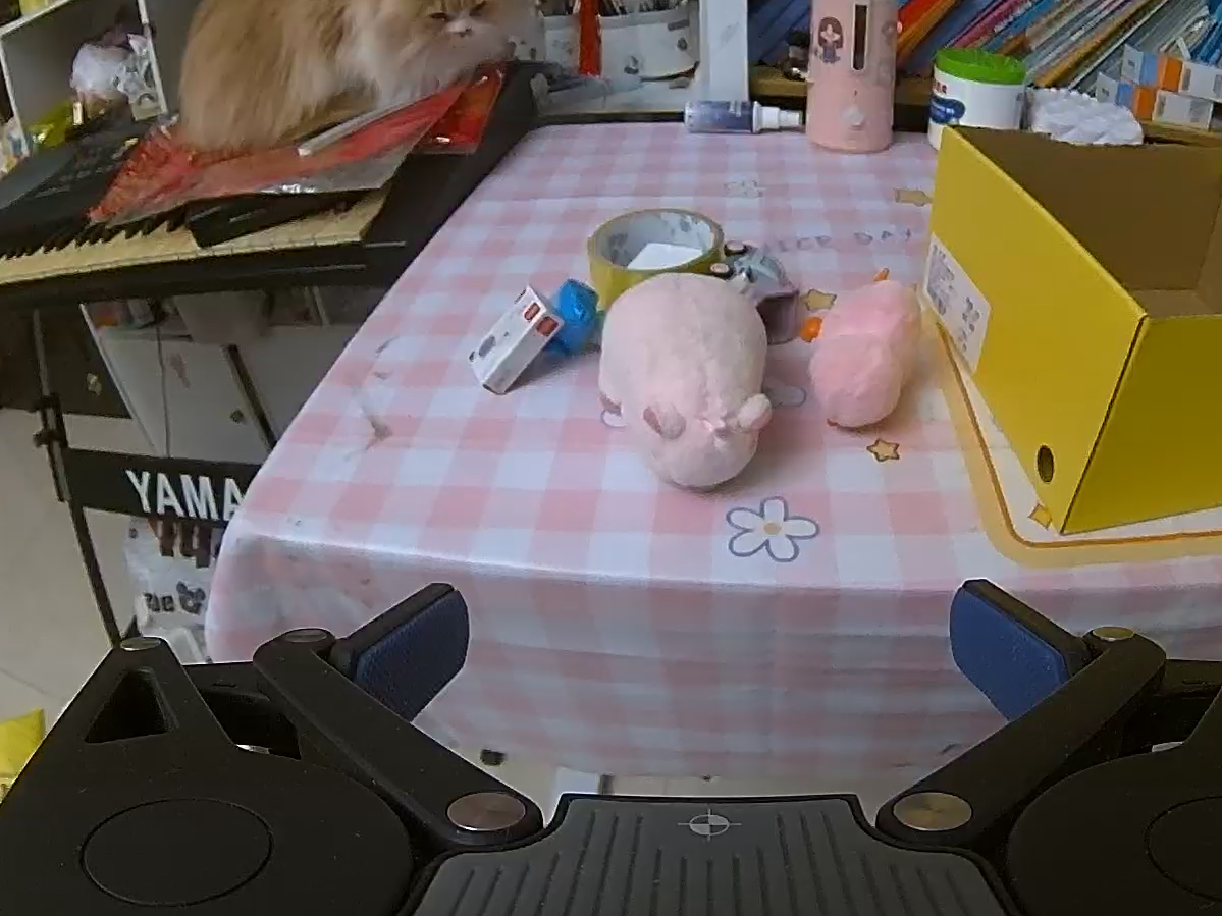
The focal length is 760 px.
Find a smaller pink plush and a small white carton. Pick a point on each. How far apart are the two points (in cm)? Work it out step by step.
Smaller pink plush: at (868, 351), depth ≈ 35.5 cm
Small white carton: at (517, 340), depth ≈ 39.8 cm
Difference across the image ≈ 17.8 cm
Depth difference = 39.8 − 35.5 = 4.3 cm
Total distance = √(difference across the image² + depth difference²) = √(17.8² + 4.3²) = 18.3 cm
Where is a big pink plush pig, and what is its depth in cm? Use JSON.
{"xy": [690, 381], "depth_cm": 31.8}
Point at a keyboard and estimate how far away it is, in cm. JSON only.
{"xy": [150, 233], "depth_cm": 59.9}
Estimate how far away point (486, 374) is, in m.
0.402
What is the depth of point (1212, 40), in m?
0.719
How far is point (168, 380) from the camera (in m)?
1.130
